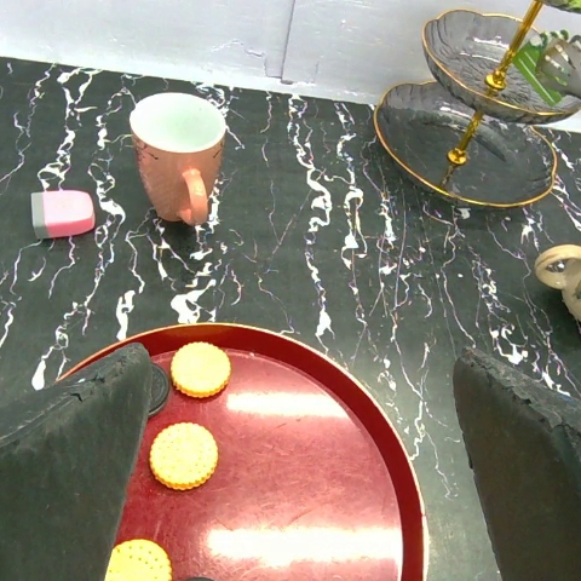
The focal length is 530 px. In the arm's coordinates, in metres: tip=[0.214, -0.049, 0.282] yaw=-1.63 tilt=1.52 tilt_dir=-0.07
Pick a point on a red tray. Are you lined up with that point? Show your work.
Red tray: pixel (314, 483)
Spot straight below the gripper: (227, 547)
Error right in the picture: about 0.061 m
Error up in the picture: about 0.048 m
Picture right, in the arm's axes = (cos(yaw), sin(yaw)) = (cos(-1.63), sin(-1.63)) = (-0.059, -0.998)
Picture up, in the arm's axes = (-sin(yaw), cos(yaw)) = (0.998, -0.059)
Move = error right * picture right + error up * picture up = 0.061 * (-0.059, -0.998) + 0.048 * (0.998, -0.059) = (0.044, -0.064) m
Goal = tip + move = (0.214, -0.049) + (0.044, -0.064) = (0.258, -0.113) m
Distance to move = sqrt(0.044^2 + (-0.064)^2) = 0.078 m
Lined up (within 0.02 m)? 0.078 >= 0.02, so no
